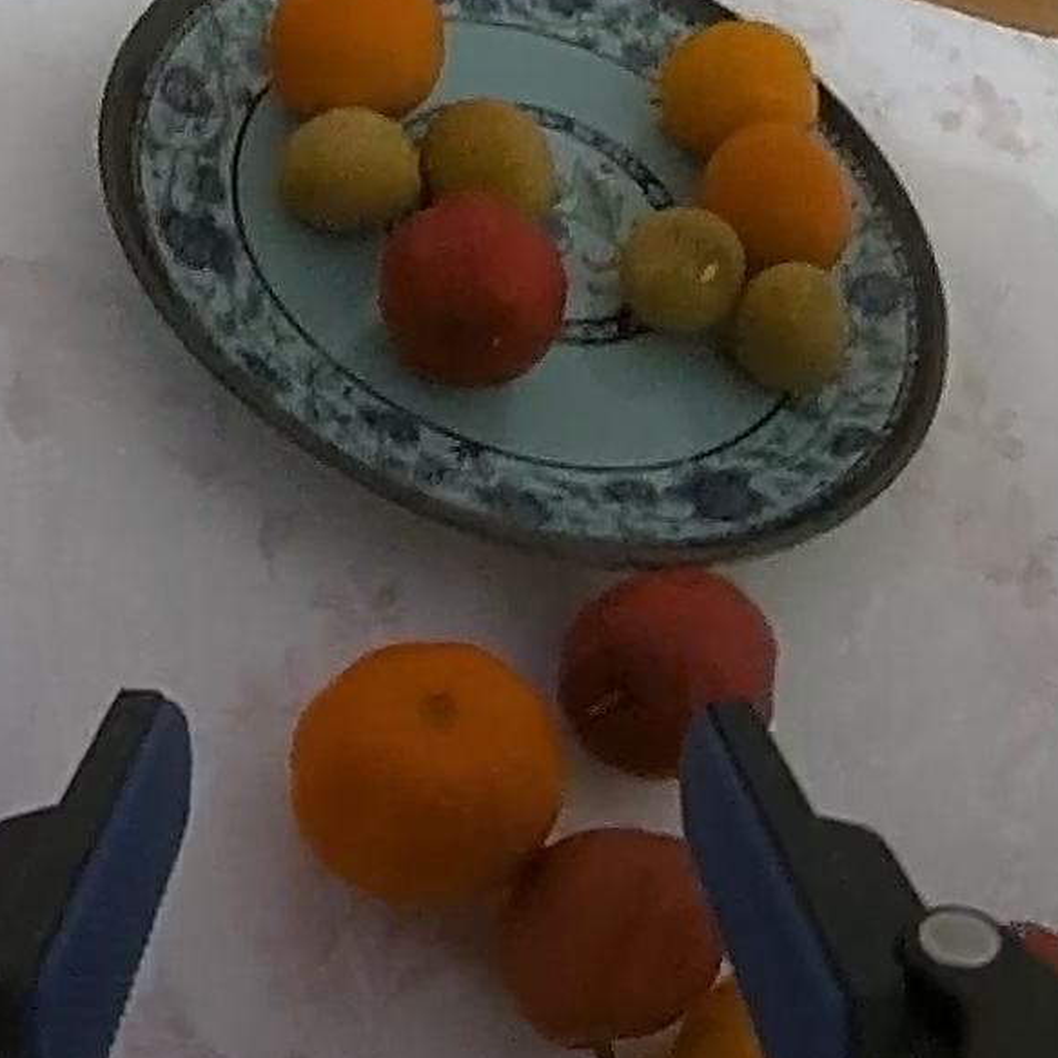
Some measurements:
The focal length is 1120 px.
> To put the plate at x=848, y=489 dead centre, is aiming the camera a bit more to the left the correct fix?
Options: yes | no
no
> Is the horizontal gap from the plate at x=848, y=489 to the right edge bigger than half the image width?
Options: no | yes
no
